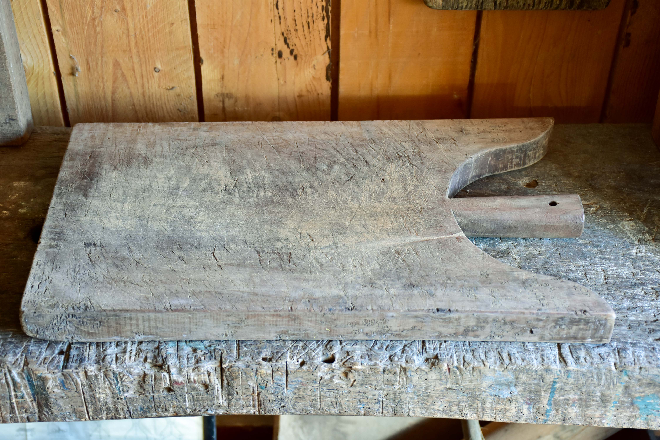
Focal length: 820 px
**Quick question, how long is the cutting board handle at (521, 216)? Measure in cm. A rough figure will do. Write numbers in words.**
Twelve centimetres

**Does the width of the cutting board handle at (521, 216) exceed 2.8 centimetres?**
Yes

